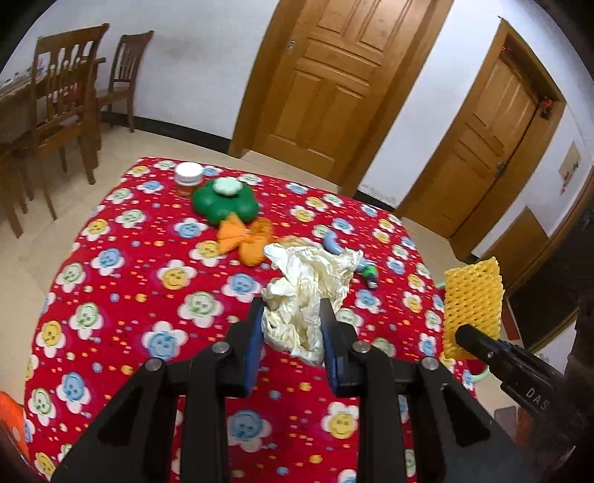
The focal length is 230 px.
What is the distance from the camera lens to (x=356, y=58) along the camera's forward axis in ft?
3.698

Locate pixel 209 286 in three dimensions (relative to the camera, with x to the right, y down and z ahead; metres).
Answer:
(-0.088, 0.042, 0.224)

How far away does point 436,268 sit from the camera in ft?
5.006

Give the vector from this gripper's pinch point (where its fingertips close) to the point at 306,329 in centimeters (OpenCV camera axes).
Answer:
(0.6, 0.5, -2.6)

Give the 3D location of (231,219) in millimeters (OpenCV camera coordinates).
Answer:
(-78, -33, 273)

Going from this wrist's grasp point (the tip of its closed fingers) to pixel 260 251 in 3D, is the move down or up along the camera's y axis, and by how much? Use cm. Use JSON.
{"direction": "up", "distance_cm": 2.9}

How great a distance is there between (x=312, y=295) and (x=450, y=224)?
7.613ft

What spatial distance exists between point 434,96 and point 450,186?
2.869 ft

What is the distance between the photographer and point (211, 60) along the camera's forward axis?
109.2 cm

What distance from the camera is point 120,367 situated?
0.431 ft

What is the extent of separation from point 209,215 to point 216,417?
263 millimetres

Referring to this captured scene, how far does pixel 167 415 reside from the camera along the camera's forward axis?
1.91 inches

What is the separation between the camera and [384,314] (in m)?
0.273

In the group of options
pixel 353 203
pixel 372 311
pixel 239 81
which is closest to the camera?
pixel 372 311

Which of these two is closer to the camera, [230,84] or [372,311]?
[372,311]

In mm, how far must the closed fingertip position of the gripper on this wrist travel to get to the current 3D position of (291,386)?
103

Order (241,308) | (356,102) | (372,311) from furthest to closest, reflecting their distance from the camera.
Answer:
1. (356,102)
2. (372,311)
3. (241,308)

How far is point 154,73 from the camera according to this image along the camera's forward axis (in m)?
1.128

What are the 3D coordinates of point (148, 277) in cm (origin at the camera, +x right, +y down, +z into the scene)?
(-15.2, 3.3, 20.0)

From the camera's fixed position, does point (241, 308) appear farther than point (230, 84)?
No

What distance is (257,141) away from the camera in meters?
1.670

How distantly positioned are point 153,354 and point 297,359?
0.134m

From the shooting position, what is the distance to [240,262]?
260mm

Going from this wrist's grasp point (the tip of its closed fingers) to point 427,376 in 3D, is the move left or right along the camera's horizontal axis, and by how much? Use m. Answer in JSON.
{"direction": "right", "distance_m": 0.044}

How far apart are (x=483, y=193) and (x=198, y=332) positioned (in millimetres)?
2389

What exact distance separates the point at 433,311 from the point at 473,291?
189 mm
